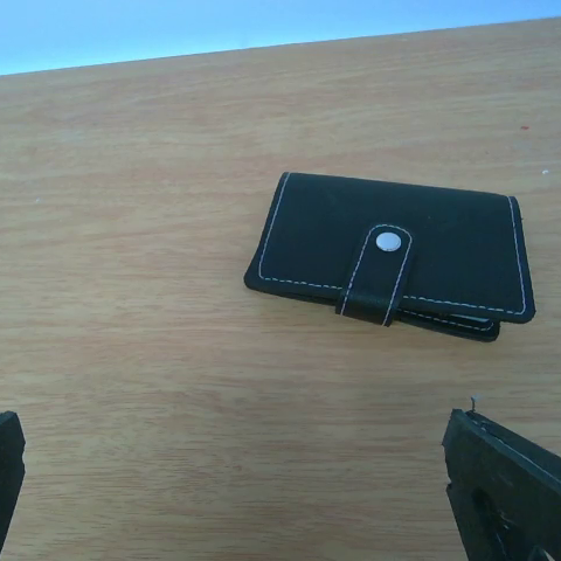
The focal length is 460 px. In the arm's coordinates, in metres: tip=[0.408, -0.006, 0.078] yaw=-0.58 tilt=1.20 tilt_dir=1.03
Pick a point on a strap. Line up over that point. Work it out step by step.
Strap: pixel (382, 281)
Going straight down, the gripper lands at: (253, 528)
Error right in the picture ≈ 0.053 m
Error up in the picture ≈ 0.079 m
Picture right, in the arm's axes = (cos(yaw), sin(yaw)) = (cos(-0.58), sin(-0.58)) = (0.836, -0.548)
Picture up, in the arm's axes = (-sin(yaw), cos(yaw)) = (0.548, 0.836)
Move = error right × picture right + error up × picture up = 0.053 × (0.836, -0.548) + 0.079 × (0.548, 0.836) = (0.088, 0.037) m
New position = tip + move = (0.408, -0.006) + (0.088, 0.037) = (0.496, 0.031) m
Length of the move = √(0.088² + 0.037²) = 0.095 m
Lined up before moving (within 0.02 m)? 0.095 ≥ 0.02, so no
